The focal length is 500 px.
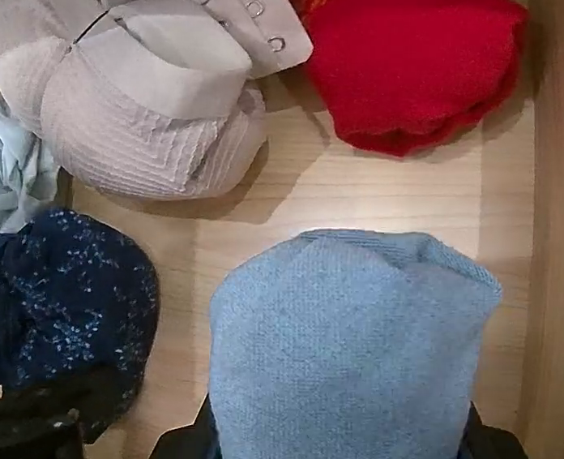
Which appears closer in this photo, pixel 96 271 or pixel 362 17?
pixel 362 17

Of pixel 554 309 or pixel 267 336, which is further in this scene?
pixel 554 309

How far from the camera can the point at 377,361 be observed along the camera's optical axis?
3.09 inches

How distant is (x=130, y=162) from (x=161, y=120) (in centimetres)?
2.1

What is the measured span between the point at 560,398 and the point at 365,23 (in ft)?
0.360

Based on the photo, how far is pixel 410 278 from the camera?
0.080 meters

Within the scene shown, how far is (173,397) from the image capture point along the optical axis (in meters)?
0.183

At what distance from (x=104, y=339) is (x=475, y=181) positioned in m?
0.141

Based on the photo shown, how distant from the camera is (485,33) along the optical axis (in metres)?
0.115

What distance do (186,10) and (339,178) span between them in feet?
0.258

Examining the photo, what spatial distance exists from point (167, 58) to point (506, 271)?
12.6cm

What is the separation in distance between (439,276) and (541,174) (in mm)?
88

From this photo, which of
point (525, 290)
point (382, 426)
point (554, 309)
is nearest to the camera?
point (382, 426)

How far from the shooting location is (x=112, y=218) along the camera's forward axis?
0.200m

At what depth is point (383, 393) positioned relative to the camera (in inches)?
3.10

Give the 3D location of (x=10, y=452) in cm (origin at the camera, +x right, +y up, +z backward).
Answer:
(-6.6, -5.1, -9.7)

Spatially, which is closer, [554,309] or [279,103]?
[554,309]

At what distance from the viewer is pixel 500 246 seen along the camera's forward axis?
15.7 centimetres

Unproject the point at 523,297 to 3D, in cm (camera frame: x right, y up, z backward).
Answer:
(8.1, -2.2, -15.2)

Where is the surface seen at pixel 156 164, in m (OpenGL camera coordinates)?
(-0.036, 0.019, -0.138)

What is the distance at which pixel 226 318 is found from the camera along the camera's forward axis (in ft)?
0.284

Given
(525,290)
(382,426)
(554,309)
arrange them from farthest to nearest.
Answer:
(525,290)
(554,309)
(382,426)

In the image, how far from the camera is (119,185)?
0.151 metres
